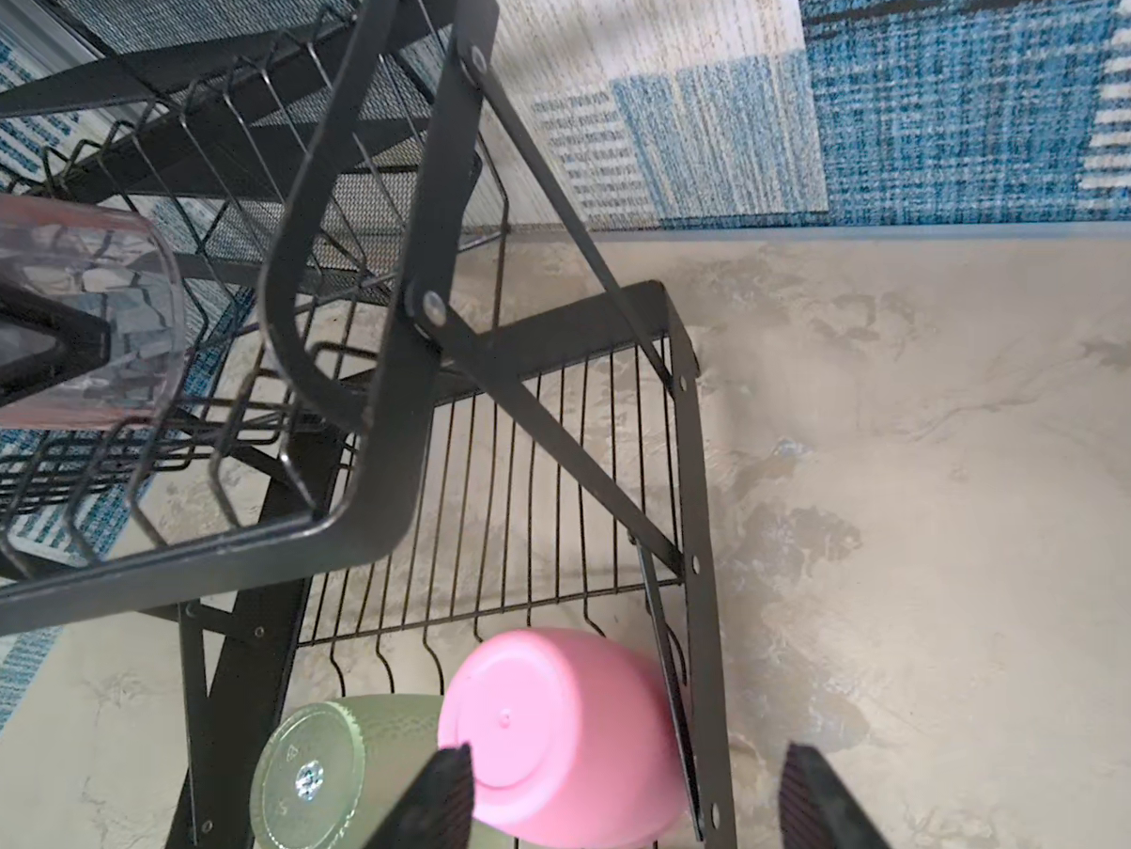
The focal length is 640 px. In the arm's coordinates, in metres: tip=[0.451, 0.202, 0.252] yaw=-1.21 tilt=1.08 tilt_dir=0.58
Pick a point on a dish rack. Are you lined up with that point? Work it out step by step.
Dish rack: pixel (412, 466)
Going straight down, the gripper lands at: (826, 839)
Offset right in the picture ≈ -0.046 m
Offset up in the picture ≈ 0.060 m
Picture right, in the arm's axes = (cos(yaw), sin(yaw)) = (cos(-1.21), sin(-1.21)) = (0.353, -0.936)
Picture up, in the arm's axes = (-sin(yaw), cos(yaw)) = (0.936, 0.353)
Move = offset right × picture right + offset up × picture up = -0.046 × (0.353, -0.936) + 0.060 × (0.936, 0.353) = (0.040, 0.064) m
New position = tip + move = (0.451, 0.202) + (0.040, 0.064) = (0.491, 0.266) m
Distance to move = √(0.040² + 0.064²) = 0.075 m
Lined up (within 0.02 m)? 0.075 ≥ 0.02, so no
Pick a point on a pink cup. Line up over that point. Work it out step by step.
Pink cup: pixel (556, 701)
Going straight down, the gripper lands at: (826, 839)
Offset right in the picture ≈ -0.066 m
Offset up in the picture ≈ 0.035 m
Picture right, in the arm's axes = (cos(yaw), sin(yaw)) = (cos(-1.21), sin(-1.21)) = (0.353, -0.936)
Picture up, in the arm's axes = (-sin(yaw), cos(yaw)) = (0.936, 0.353)
Move = offset right × picture right + offset up × picture up = -0.066 × (0.353, -0.936) + 0.035 × (0.936, 0.353) = (0.009, 0.074) m
New position = tip + move = (0.451, 0.202) + (0.009, 0.074) = (0.460, 0.276) m
Distance to move = √(0.009² + 0.074²) = 0.075 m
Lined up before moving (within 0.02 m)? 0.075 ≥ 0.02, so no
